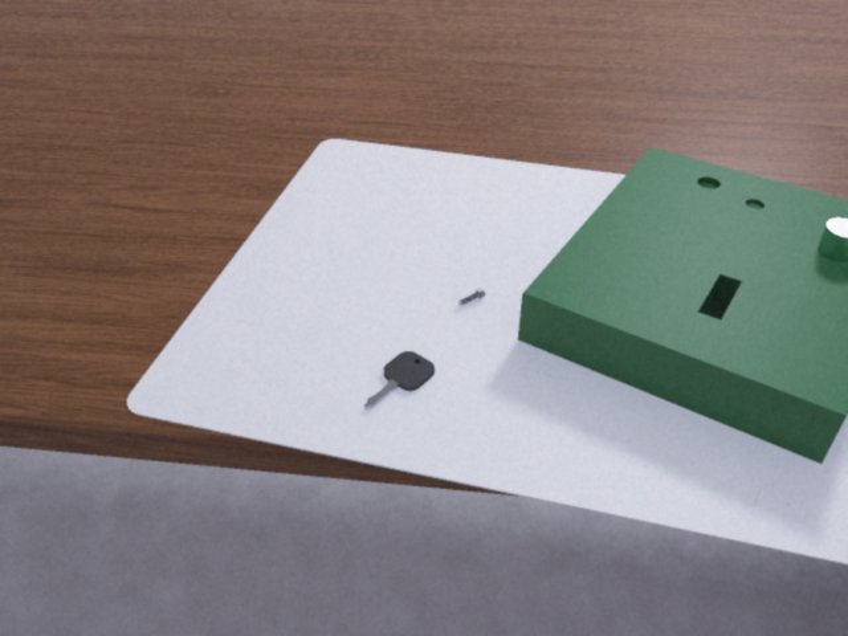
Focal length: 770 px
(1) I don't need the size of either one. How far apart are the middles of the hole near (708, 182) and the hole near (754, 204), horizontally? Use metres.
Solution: Around 0.04m
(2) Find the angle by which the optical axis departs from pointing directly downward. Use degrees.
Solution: Around 49 deg
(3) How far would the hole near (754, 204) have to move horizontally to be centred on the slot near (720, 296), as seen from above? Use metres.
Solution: Around 0.12m
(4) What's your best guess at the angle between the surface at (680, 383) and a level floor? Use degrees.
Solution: Around 90 deg
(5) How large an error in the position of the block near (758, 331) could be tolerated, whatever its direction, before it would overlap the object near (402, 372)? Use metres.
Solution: Around 0.06m
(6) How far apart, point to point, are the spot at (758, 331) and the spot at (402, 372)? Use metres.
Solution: Around 0.21m
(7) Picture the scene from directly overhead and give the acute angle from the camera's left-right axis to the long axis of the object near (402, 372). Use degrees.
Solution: Around 50 deg
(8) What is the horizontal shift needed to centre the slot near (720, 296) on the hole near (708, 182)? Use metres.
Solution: Around 0.13m
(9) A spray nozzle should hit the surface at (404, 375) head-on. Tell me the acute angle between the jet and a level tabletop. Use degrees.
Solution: Around 90 deg
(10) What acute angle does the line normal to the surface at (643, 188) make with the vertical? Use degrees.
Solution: Around 0 deg
